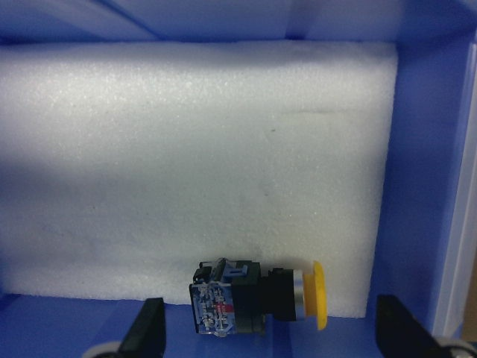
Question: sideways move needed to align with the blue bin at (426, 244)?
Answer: 3.3 in to the right

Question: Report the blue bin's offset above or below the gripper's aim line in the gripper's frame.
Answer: 0.9 in up

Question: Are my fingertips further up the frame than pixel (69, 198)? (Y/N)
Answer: N

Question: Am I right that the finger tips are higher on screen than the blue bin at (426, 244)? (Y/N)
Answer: N

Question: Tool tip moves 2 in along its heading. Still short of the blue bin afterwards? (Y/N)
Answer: N

